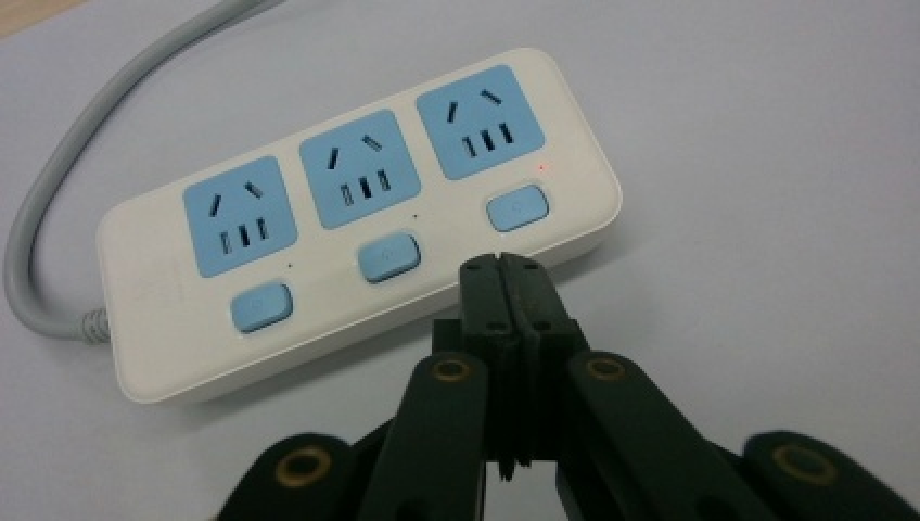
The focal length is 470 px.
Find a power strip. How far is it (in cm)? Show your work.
Pixel: (296, 250)
Edge pixels: (112, 322), (590, 133)
Span in the image = √((590 − 112)² + (322 − 133)²) = 514 px
Real span ≈ 16.3 cm
Depth = focal length × real span / span in the image = 470 × 16.3 / 514 = 14.9 cm
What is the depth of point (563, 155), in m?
0.148
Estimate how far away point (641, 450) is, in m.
0.055
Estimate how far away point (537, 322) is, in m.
0.082
